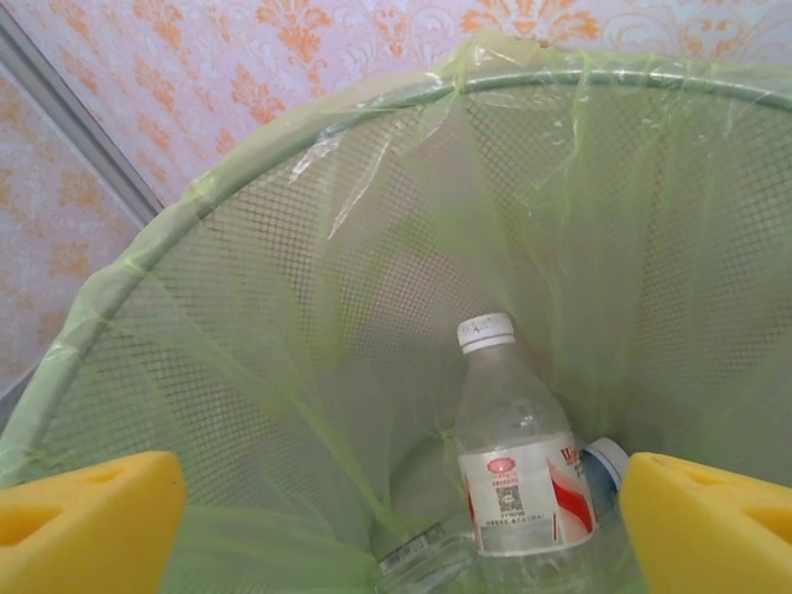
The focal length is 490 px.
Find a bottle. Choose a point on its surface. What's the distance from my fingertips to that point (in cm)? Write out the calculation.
Where the fingertips would meet: at (402, 474), depth ≈ 9.3 cm
Bottle: at (529, 500), depth ≈ 23.6 cm
Ahead = object depth - fingertip depth = 23.6 - 9.3 = 14.3 cm
Right of the fingertips ≈ 6.3 cm
Down from the fingertips ≈ 6.7 cm
Total distance = sqrt(ahead^2 + right^2 + down^2) = sqrt(14.3^2 + 6.3^2 + 6.7^2) = 17.0 cm
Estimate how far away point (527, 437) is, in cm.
25.0
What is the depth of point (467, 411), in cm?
27.7
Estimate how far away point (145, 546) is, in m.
0.082
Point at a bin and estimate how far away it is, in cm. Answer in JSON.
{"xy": [598, 197], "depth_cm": 19.7}
